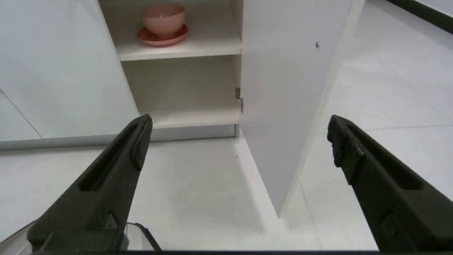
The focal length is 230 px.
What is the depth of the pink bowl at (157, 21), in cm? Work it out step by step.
True size ~ 12.0 cm
Endpoints: (143, 21), (183, 21)
Apparent size = 183 - 143 = 40 px
Distance = focal length * true size / apparent size = 230 * 12.0 / 40 = 69.0 cm
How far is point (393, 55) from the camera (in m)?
1.336
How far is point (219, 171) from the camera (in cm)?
83.6
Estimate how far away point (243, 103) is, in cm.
75.5
